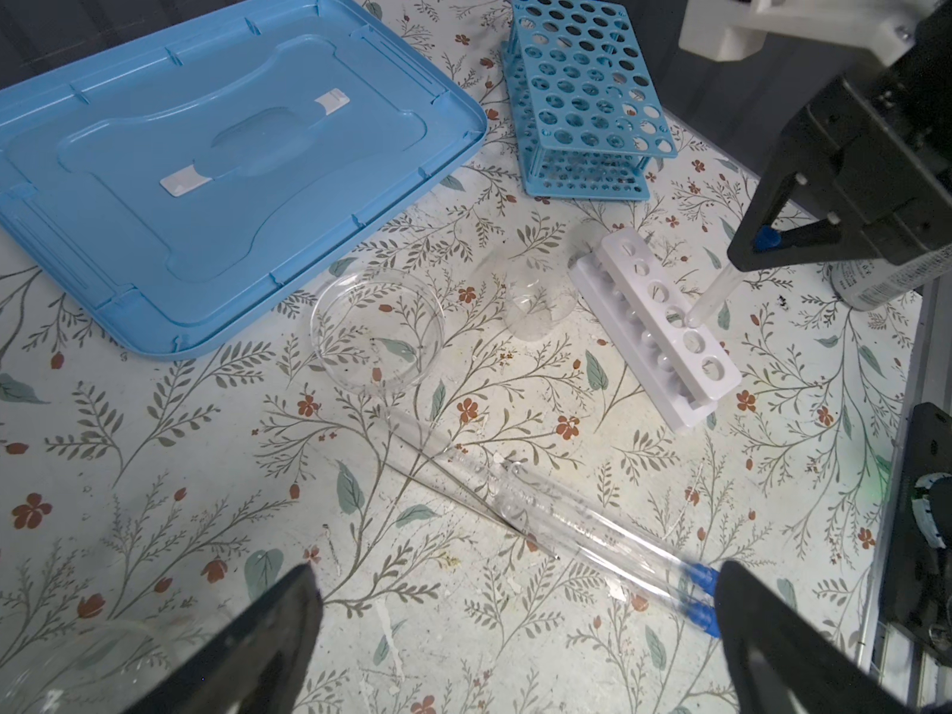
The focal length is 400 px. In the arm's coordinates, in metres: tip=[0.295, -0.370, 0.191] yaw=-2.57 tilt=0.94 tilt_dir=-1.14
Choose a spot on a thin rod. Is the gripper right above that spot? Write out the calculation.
Thin rod: at (470, 494)
Spot straight below the gripper: (460, 577)
Gap right in the picture ≈ 0.005 m
Gap up in the picture ≈ 0.046 m
Picture right, in the arm's axes = (cos(yaw), sin(yaw)) = (cos(-2.57), sin(-2.57)) = (-0.841, -0.541)
Picture up, in the arm's axes = (-sin(yaw), cos(yaw)) = (0.541, -0.841)
Move = gap right × picture right + gap up × picture up = 0.005 × (-0.841, -0.541) + 0.046 × (0.541, -0.841) = (0.021, -0.041) m
Goal = tip + move = (0.295, -0.370) + (0.021, -0.041) = (0.316, -0.411) m
Distance to move = √(0.021² + (-0.041)²) = 0.046 m
Lined up (within 0.02 m)? 0.046 ≥ 0.02, so no
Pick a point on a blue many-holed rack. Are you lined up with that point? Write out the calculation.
Blue many-holed rack: at (586, 93)
Spot straight below the gripper: (460, 577)
Gap right in the picture ≈ 0.089 m
Gap up in the picture ≈ 0.362 m
Picture right, in the arm's axes = (cos(yaw), sin(yaw)) = (cos(-2.57), sin(-2.57)) = (-0.841, -0.541)
Picture up, in the arm's axes = (-sin(yaw), cos(yaw)) = (0.541, -0.841)
Move = gap right × picture right + gap up × picture up = 0.089 × (-0.841, -0.541) + 0.362 × (0.541, -0.841) = (0.121, -0.353) m
Goal = tip + move = (0.295, -0.370) + (0.121, -0.353) = (0.416, -0.723) m
Distance to move = √(0.121² + (-0.353)²) = 0.373 m
Lined up (within 0.02 m)? 0.373 ≥ 0.02, so no
